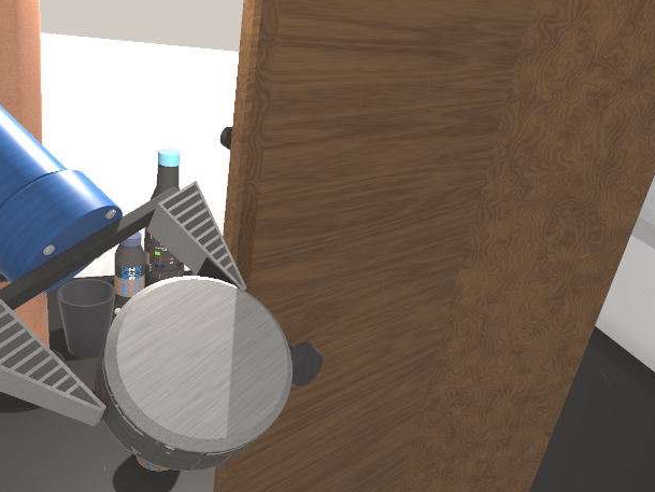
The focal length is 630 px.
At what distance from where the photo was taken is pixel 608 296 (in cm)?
108.5

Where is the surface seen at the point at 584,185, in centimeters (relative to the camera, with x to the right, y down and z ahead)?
(21.4, -5.0, 51.6)

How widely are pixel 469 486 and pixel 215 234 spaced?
46.7cm

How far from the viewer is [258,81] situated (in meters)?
0.316

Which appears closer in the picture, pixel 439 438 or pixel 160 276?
pixel 439 438

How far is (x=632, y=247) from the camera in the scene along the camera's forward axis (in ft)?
3.390

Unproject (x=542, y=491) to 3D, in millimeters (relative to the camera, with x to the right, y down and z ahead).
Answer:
(255, 291, 735)

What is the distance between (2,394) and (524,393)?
570mm

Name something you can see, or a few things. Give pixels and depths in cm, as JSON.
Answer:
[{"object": "bottle", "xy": [129, 268], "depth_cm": 93.1}, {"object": "can", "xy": [193, 373], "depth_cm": 27.6}, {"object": "cup", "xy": [86, 320], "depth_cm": 80.2}]

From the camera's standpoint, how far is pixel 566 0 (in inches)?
17.30

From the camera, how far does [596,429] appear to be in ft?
2.798

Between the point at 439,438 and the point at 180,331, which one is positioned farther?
the point at 439,438

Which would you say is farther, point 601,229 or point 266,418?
point 601,229

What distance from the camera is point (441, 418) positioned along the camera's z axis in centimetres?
60.4

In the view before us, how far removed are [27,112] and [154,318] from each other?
0.401 m

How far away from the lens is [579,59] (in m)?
0.462

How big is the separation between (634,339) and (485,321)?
615 mm

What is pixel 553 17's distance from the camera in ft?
1.454
